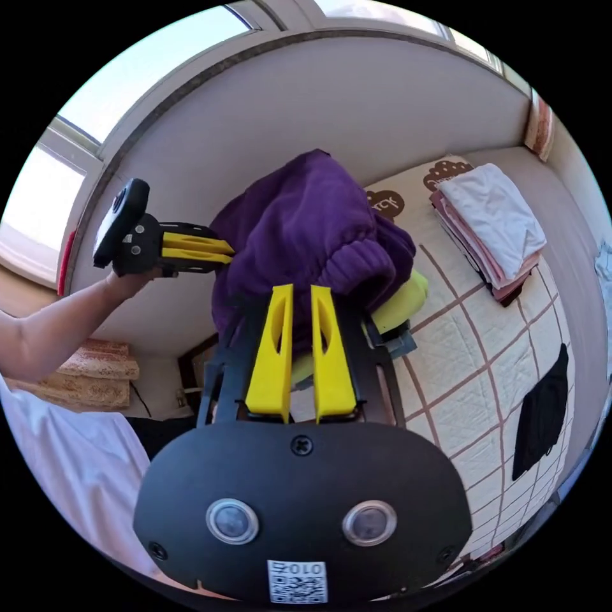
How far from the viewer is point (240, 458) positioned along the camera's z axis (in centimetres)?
4.1

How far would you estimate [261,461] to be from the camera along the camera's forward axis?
4.2 centimetres
